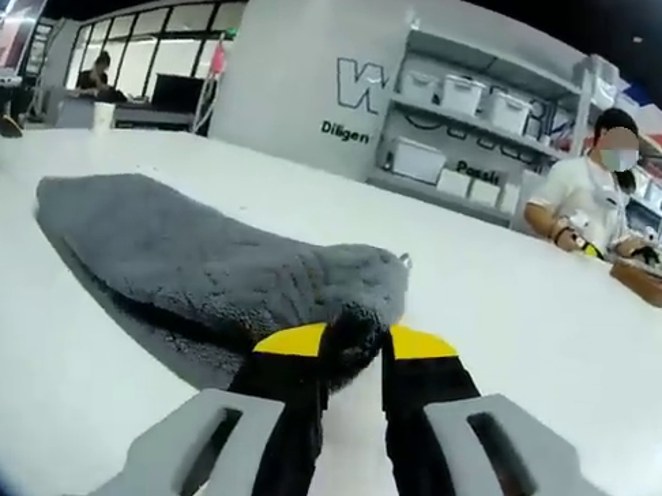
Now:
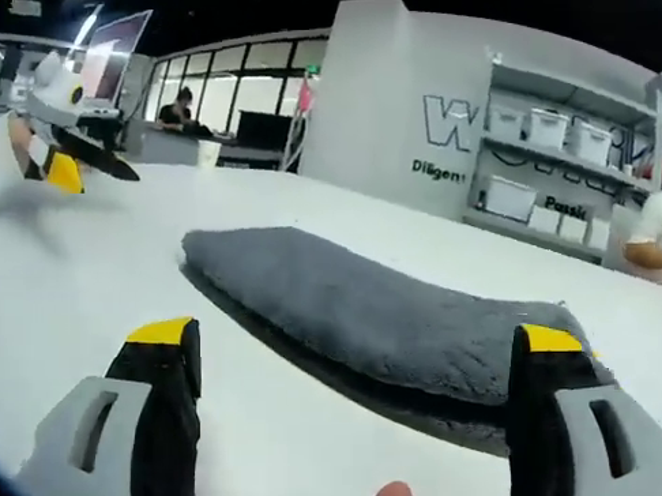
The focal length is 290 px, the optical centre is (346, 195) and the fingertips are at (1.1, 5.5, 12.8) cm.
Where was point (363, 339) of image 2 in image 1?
[150, 273]
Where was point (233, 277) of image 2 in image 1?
[63, 218]
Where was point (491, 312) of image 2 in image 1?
[301, 254]
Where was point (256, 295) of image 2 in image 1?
[76, 233]
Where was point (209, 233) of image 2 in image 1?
[60, 180]
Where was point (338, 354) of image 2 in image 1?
[123, 286]
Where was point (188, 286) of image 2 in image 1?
[34, 230]
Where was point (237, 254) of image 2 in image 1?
[75, 197]
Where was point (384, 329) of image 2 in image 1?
[176, 264]
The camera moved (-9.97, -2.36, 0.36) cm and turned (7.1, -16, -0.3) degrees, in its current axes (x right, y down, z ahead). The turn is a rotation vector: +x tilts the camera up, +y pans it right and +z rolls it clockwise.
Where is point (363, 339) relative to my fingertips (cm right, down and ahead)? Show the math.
Match in image 1: (150, 273)
Lens distortion: too large to triangulate
Estimated depth ~ 15.6 cm
Right of the camera ~ 1.0 cm
Down from the camera ~ 8.6 cm
Offset = (right, down, depth) - fingertips = (1.0, 8.6, 15.6) - (1.1, 5.5, 12.8) = (-0.1, 3.1, 2.8) cm
Would the fingertips close on that exact spot? no
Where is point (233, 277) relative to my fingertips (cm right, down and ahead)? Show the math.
Match in image 1: (63, 218)
Lens distortion: too large to triangulate
Estimated depth ~ 20.6 cm
Right of the camera ~ -8.7 cm
Down from the camera ~ 6.4 cm
Offset = (right, down, depth) - fingertips = (-8.7, 6.4, 20.6) - (1.1, 5.5, 12.8) = (-9.8, 0.9, 7.8) cm
Would the fingertips close on that exact spot? no
